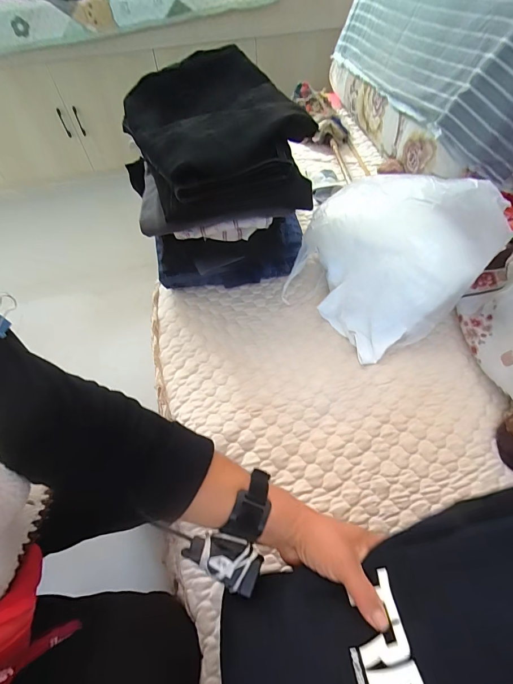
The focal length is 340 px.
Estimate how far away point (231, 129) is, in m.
0.50
